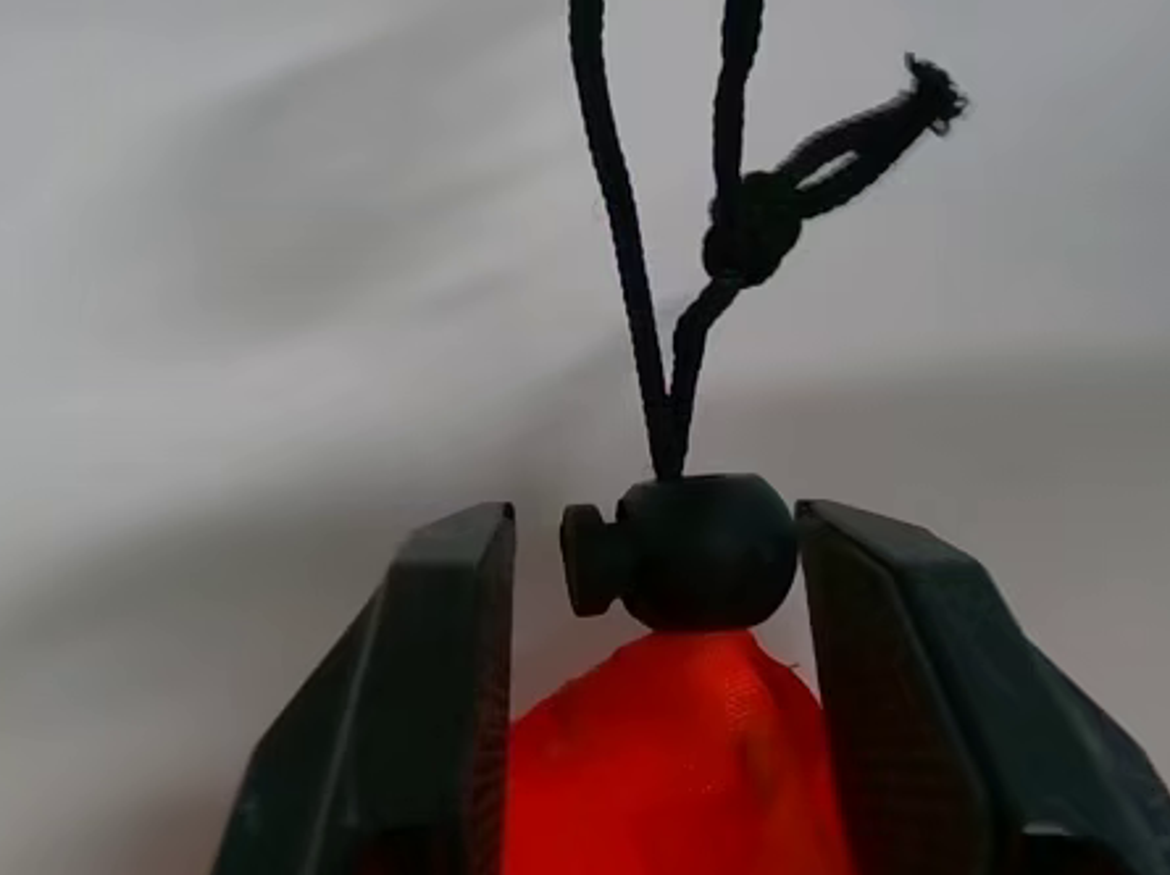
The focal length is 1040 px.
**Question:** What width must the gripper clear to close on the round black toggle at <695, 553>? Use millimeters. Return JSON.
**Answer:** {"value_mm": 15}

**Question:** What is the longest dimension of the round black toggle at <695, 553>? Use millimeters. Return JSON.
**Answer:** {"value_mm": 23}

